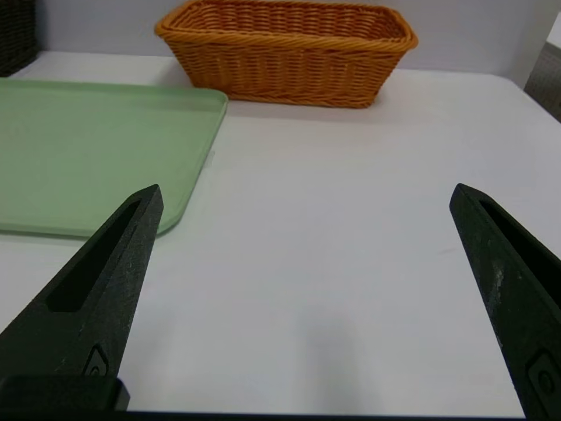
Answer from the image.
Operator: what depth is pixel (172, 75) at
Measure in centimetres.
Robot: Depth: 53.7 centimetres.
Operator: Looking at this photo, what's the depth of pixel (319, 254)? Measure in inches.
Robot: Roughly 10.6 inches.
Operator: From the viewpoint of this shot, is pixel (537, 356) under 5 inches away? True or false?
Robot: True.
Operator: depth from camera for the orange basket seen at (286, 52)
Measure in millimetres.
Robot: Somewhere near 409 millimetres.
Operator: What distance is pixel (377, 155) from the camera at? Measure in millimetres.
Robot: Its depth is about 382 millimetres.
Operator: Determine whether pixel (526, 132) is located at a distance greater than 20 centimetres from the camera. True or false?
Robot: True.
